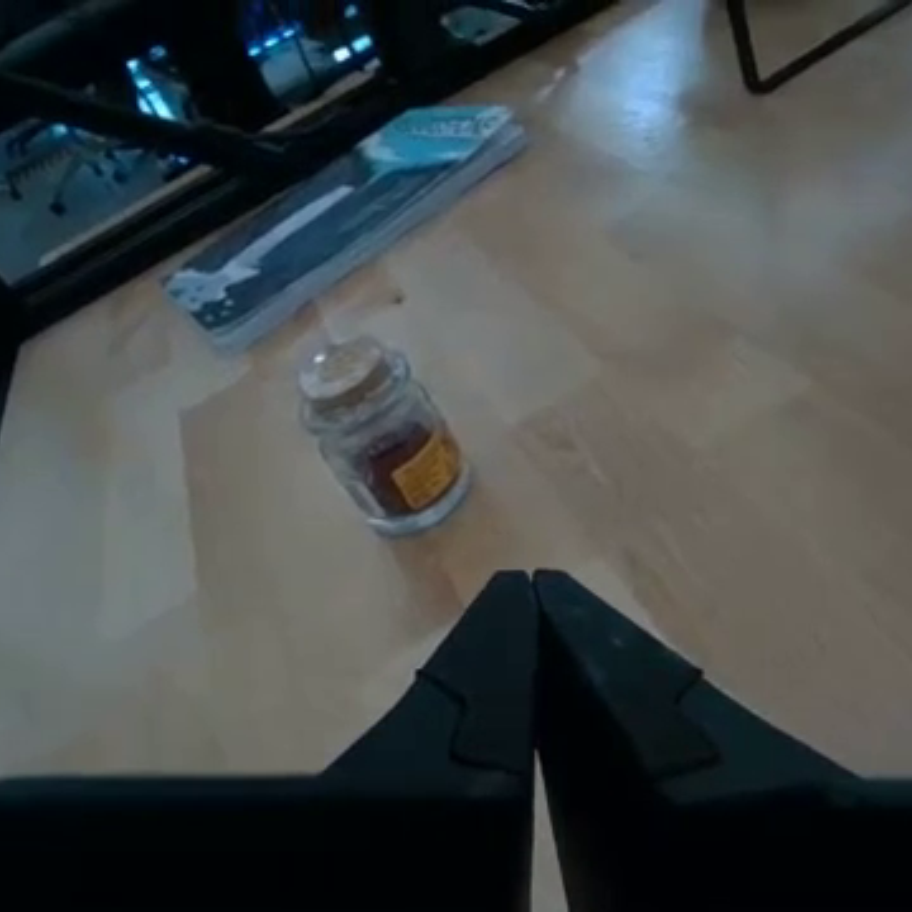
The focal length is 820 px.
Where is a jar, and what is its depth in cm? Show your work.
Position in the image: (386, 442)
Edge pixels: (326, 347), (436, 523)
Span in the image = sqrt((436 - 326)^2 + (523 - 347)^2) = 208 px
Physical span ≈ 6.8 cm
Distance = focal length * physical span / span in the image = 820 * 6.8 / 208 = 26.8 cm
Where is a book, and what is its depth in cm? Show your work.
Position in the image: (285, 254)
Edge pixels: (195, 319), (495, 106)
Span in the image = sqrt((495 - 195)^2 + (319 - 106)^2) = 368 px
Physical span ≈ 21.7 cm
Distance = focal length * physical span / span in the image = 820 * 21.7 / 368 = 48.4 cm
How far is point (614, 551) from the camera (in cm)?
24.1
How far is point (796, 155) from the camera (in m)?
0.353
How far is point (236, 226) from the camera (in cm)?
54.8
